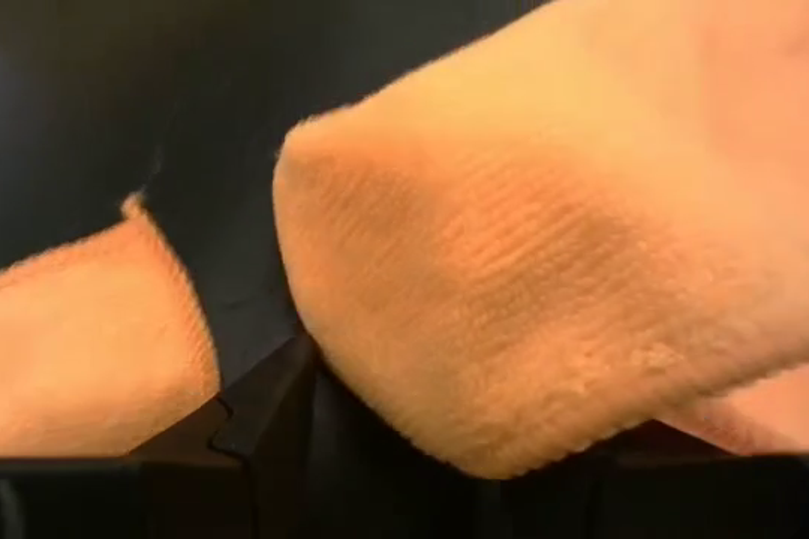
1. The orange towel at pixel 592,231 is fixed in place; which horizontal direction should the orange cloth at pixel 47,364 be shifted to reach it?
right
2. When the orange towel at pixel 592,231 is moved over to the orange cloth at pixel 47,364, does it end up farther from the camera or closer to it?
farther
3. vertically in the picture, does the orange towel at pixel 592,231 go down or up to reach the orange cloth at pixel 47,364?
down
